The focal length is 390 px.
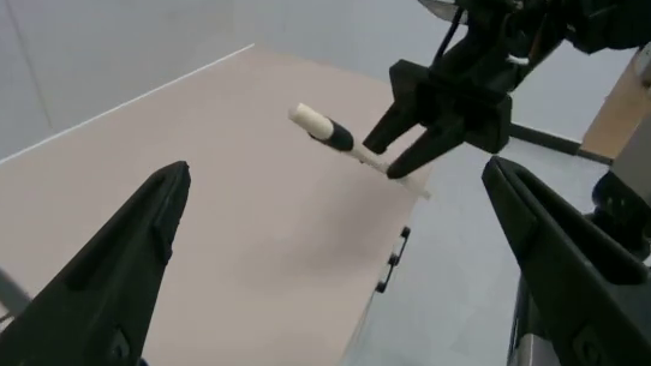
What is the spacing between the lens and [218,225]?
55.0 cm

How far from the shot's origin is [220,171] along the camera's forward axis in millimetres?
657

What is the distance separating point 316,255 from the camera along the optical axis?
531mm

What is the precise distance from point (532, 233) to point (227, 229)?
19.07 inches

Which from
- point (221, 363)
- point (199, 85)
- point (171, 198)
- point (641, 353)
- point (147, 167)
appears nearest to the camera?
point (641, 353)

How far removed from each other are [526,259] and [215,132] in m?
0.714

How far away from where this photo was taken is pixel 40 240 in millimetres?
486

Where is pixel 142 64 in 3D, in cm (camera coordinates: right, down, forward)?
(-38.2, -24.7, 80.8)

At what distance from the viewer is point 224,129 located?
77.3 cm

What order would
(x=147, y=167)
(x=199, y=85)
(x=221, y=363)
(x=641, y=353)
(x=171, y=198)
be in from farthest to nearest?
(x=199, y=85)
(x=147, y=167)
(x=221, y=363)
(x=171, y=198)
(x=641, y=353)

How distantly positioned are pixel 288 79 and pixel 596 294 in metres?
0.978

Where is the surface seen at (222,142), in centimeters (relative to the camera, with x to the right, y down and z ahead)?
(-19.4, -7.6, 73.4)

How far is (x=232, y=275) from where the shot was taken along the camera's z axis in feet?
1.583

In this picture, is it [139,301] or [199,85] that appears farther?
[199,85]

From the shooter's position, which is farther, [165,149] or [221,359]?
[165,149]

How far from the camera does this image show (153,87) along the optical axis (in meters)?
0.857

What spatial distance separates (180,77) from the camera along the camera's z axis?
934 millimetres

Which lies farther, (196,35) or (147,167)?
(196,35)

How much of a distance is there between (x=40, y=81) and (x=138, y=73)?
0.214 meters

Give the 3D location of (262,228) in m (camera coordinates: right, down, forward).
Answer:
(-0.092, 0.065, 0.558)

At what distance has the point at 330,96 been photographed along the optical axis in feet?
3.051

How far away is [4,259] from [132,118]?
1.247 ft

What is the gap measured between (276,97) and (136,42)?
31.3cm
